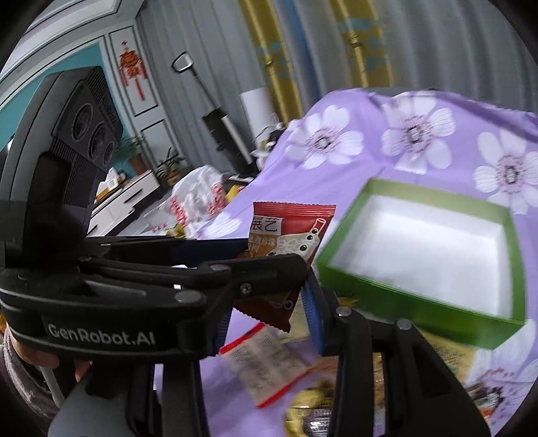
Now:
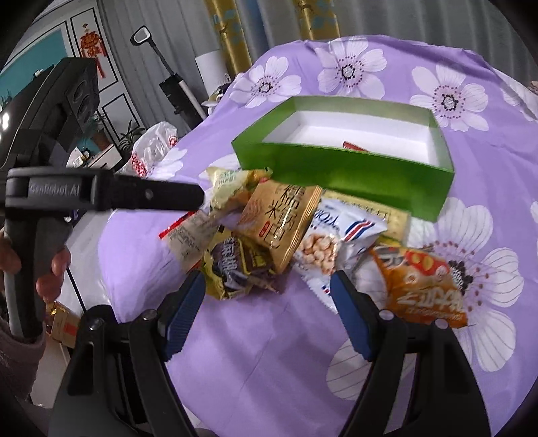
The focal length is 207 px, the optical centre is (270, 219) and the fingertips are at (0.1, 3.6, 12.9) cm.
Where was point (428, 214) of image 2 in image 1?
[489, 343]
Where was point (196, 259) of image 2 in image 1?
[268, 394]
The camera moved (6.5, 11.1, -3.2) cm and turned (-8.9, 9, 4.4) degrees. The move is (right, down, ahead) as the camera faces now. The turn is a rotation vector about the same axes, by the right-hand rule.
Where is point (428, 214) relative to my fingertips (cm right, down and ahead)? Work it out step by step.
Same point in image 1: (489, 343)
Lens distortion: too large to triangulate
Depth by eye: about 17.7 cm
Right of the camera: about 17.3 cm
Down from the camera: about -0.6 cm
From the fingertips = (right, down, depth) - fingertips = (17.3, -0.6, 17.7) - (0.1, 3.6, 12.9) = (17.2, -4.2, 4.8) cm
Between the fingers? no
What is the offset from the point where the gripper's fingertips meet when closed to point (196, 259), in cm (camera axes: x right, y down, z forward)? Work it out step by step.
Same point in image 1: (268, 394)
Lens distortion: too large to triangulate
Depth by eye: about 21.2 cm
Right of the camera: about -8.1 cm
Down from the camera: about 4.3 cm
From the fingertips = (right, down, depth) - fingertips = (-8.1, 4.3, 21.2) - (0.1, 3.6, 12.9) = (-8.2, 0.7, 8.3) cm
Between the fingers? no
